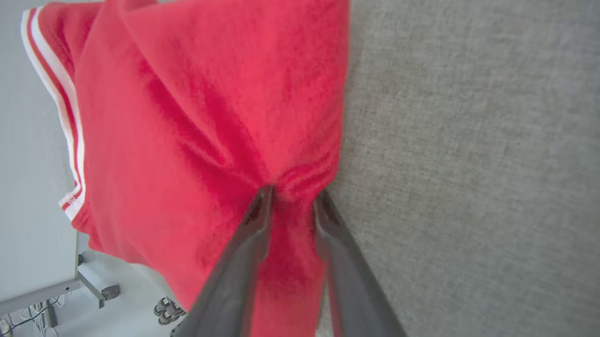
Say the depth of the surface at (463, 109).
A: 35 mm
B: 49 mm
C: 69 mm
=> C
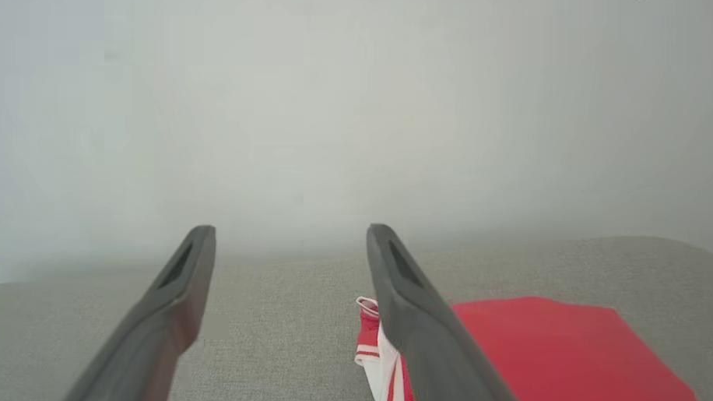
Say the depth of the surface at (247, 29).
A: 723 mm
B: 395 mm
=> B
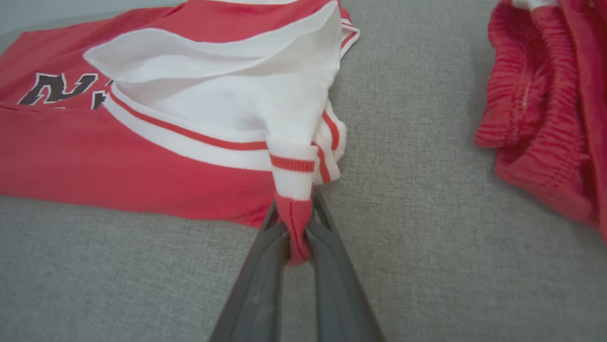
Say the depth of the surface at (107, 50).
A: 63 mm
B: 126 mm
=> B
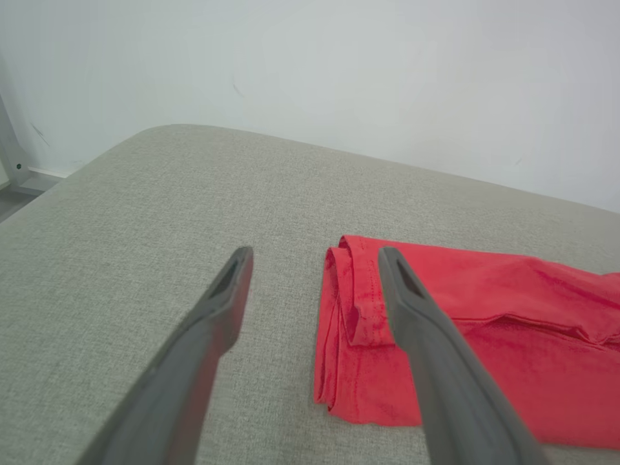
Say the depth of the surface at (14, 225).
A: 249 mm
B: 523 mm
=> A
